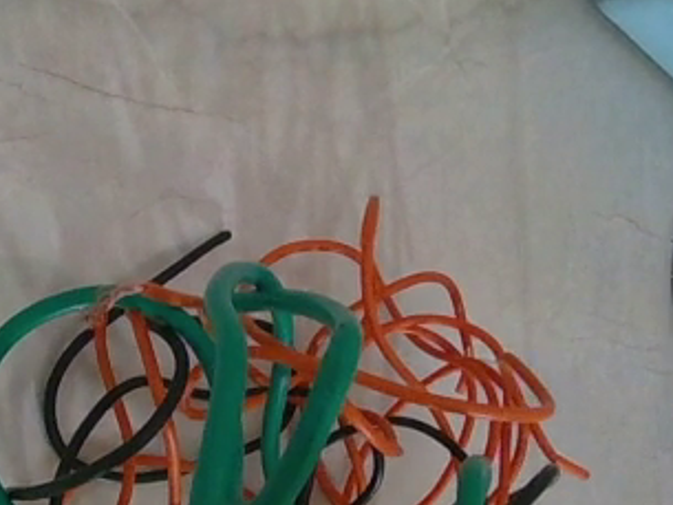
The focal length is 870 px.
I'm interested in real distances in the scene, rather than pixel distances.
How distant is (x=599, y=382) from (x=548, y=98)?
7.4cm

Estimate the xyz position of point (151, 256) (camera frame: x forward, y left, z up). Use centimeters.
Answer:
(14.4, 3.1, -0.1)

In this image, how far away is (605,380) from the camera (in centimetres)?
23.6

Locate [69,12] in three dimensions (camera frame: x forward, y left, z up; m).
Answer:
(0.134, 0.042, 0.038)

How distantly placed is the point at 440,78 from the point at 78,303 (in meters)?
0.10

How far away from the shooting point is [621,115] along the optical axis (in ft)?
0.79

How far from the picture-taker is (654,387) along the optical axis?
9.96 inches

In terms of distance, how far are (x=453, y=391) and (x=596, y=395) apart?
5.8 centimetres

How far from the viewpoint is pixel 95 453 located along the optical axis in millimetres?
136

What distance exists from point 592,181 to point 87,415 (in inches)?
5.81

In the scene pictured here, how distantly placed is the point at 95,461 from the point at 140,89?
61 millimetres

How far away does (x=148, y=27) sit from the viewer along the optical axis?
143 mm

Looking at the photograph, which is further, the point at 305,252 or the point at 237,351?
the point at 305,252

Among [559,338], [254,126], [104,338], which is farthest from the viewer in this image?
[559,338]

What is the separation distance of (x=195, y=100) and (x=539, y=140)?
0.10 m

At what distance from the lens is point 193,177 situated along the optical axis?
5.88 inches

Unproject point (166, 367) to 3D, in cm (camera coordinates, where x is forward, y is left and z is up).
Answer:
(14.3, 2.9, -1.9)

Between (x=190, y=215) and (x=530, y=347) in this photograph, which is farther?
(x=530, y=347)

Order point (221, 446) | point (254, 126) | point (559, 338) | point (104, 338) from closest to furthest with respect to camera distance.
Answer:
point (221, 446) → point (104, 338) → point (254, 126) → point (559, 338)

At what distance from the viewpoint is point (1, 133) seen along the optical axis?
0.13 metres

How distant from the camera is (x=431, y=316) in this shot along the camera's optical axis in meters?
0.17

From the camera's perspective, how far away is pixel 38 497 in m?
0.12

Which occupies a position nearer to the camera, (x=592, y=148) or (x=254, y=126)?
(x=254, y=126)
